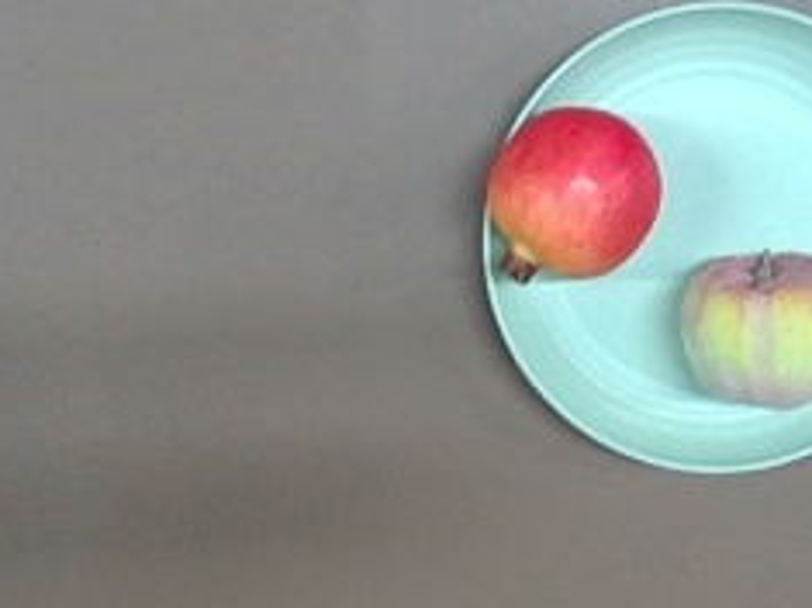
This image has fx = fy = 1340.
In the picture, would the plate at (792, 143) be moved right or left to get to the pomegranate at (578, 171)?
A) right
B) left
B)

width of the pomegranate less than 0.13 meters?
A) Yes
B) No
A)

